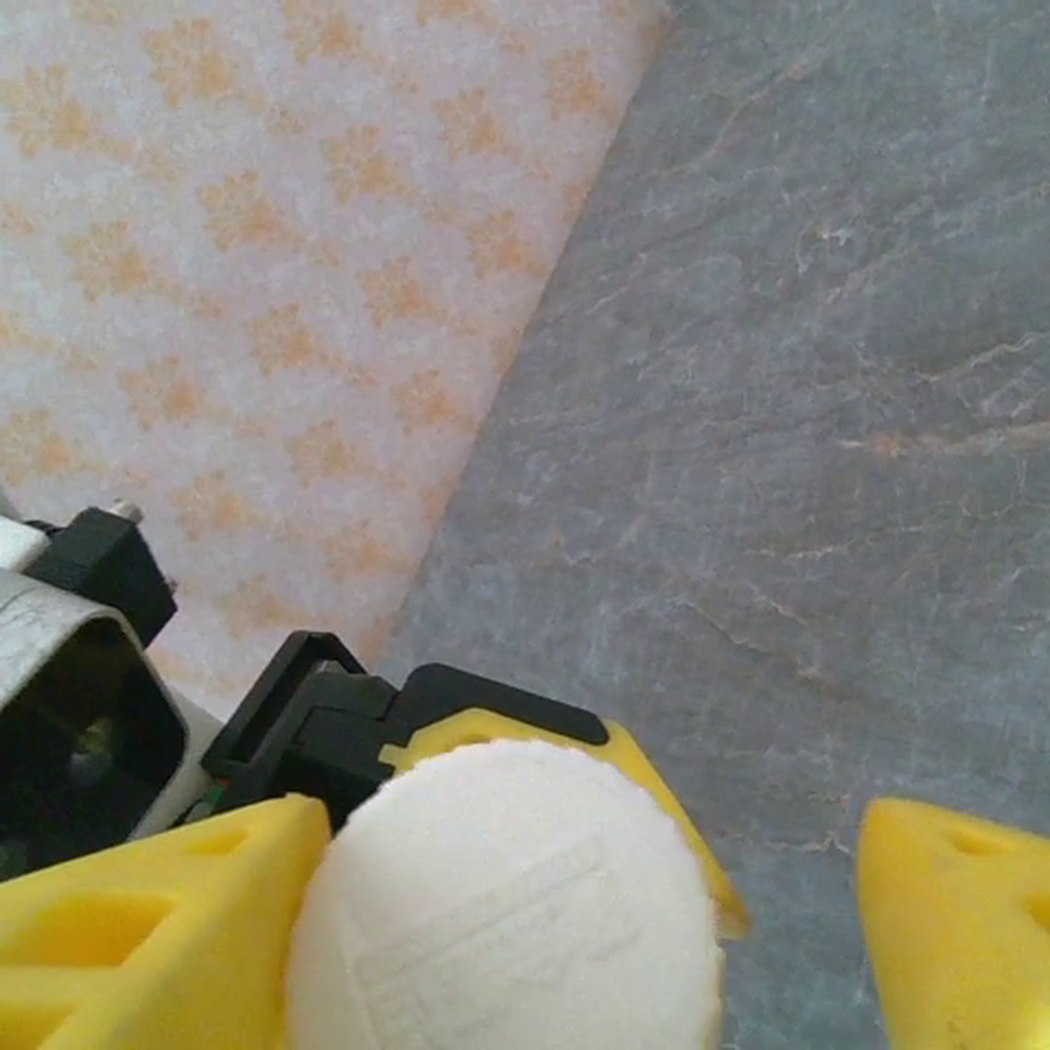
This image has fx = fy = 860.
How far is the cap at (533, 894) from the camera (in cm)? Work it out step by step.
Physical size ≈ 4.0 cm
Opposite edges: (307, 894), (707, 894)
Apparent size = 707 − 307 = 400 px
Depth = focal length × physical size / apparent size = 860 × 4.0 / 400 = 8.6 cm
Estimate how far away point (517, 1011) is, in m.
0.08
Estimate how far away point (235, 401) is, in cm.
65.0
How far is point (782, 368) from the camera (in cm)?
43.0
